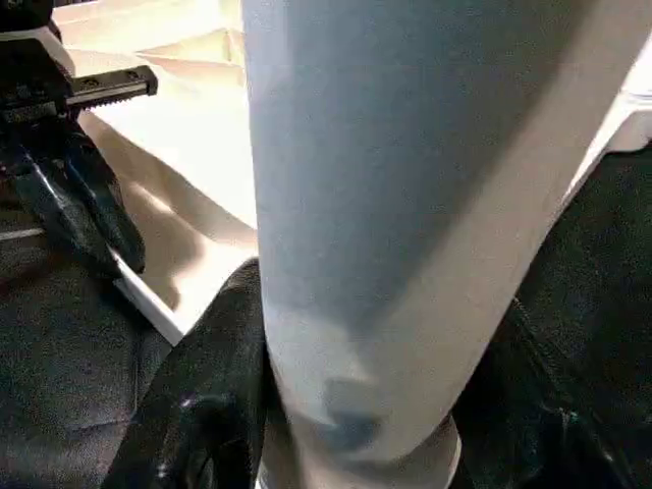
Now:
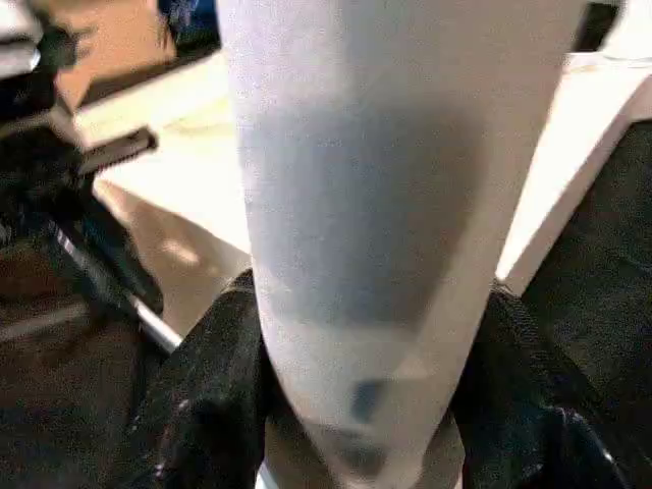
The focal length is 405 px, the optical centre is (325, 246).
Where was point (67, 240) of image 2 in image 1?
[43, 178]
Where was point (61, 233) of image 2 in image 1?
[37, 168]
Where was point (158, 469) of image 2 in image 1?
on the gripper
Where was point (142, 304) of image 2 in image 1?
[122, 259]
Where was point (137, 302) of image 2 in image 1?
[116, 256]
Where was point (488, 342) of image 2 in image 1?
on the gripper
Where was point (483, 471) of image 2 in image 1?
on the gripper
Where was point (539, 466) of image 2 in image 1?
on the gripper
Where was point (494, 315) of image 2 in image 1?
on the gripper
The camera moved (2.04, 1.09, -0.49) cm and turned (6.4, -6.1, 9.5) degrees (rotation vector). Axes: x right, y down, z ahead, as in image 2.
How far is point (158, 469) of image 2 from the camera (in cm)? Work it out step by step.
Match in image 1: it moves with the camera, so can't triangulate
Depth by eye ≈ 5.1 cm
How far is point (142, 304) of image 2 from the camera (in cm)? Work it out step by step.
Match in image 1: (122, 259)
Lens distortion: small
With the camera's turn undone = (122, 259) rotated by (-6.4, 6.1, -9.5) degrees = (179, 332)
Shift in x = 179 − 142 = 37 px
Pixels from centre = 179 − 325 = -146 px
Depth = (focal length × move right − pixels from centre × move ahead) / shift = (405 × 2.04 − (-146) × (-0.49)) / 37 = (826.2 − 71.54) / 37 = 754.66 / 37 = 20.4 cm
